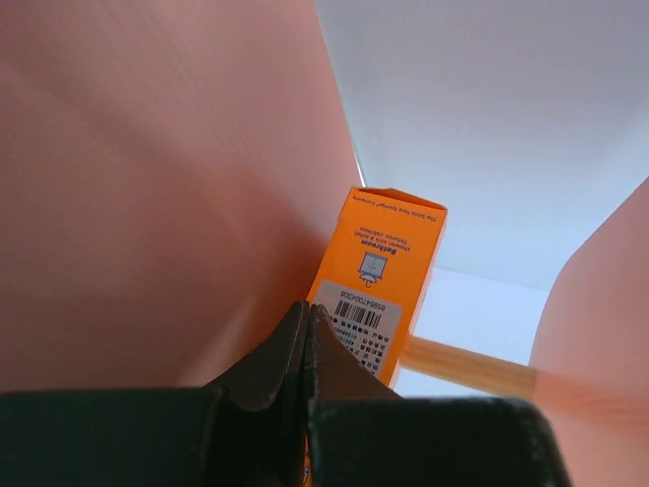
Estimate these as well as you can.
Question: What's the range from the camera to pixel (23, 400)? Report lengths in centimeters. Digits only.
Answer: 3.3

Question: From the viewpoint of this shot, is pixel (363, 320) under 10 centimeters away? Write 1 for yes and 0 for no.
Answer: 0

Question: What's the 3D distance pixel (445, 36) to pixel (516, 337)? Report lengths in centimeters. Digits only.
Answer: 55.8

